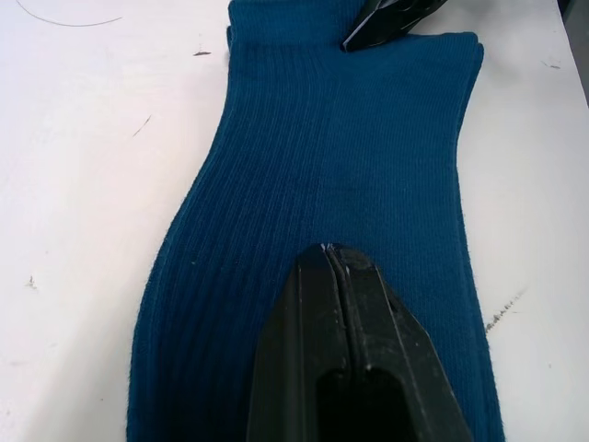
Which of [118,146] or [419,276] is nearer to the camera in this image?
[419,276]

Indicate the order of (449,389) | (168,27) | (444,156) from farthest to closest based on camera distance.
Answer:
1. (168,27)
2. (444,156)
3. (449,389)

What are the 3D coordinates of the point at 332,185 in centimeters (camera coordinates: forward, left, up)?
(11.1, -1.1, 1.0)

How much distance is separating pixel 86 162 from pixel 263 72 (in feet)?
0.23

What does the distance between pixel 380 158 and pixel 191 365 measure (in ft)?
0.27

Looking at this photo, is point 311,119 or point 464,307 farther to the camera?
point 311,119

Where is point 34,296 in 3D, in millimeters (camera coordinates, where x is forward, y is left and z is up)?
(98, 71, -21)

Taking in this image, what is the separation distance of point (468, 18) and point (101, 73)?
0.549 feet

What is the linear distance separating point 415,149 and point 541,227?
1.76 inches

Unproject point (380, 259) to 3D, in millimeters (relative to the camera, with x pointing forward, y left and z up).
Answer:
(98, -23, -11)

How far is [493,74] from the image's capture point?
5.84 inches

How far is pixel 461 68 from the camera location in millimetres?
142

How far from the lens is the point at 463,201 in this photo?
112mm

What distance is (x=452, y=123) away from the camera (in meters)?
0.13

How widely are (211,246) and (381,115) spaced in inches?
2.96

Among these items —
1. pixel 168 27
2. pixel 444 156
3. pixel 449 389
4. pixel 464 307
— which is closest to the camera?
pixel 449 389

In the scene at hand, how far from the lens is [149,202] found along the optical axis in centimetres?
11.3

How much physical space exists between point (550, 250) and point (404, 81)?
76mm

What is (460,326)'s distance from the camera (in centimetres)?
8.8

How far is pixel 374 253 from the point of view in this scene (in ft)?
0.33

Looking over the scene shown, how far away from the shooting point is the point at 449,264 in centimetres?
9.8

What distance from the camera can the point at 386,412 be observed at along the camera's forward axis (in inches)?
2.19

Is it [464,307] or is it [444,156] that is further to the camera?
[444,156]
